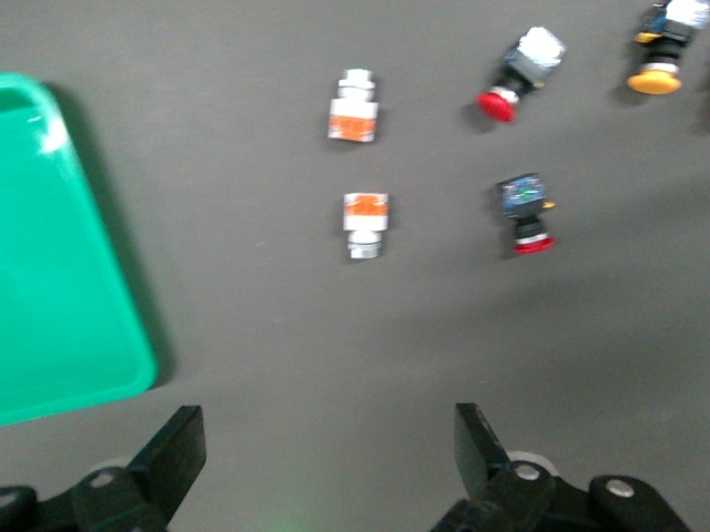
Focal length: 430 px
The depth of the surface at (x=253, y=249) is forty-five centimetres.
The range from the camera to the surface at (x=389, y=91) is forty-two centimetres.
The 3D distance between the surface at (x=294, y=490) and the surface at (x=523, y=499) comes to fifty centimetres.
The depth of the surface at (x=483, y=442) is twelve centimetres.
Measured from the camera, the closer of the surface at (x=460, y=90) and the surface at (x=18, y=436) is the surface at (x=460, y=90).
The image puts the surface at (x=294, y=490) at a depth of fifty-three centimetres.
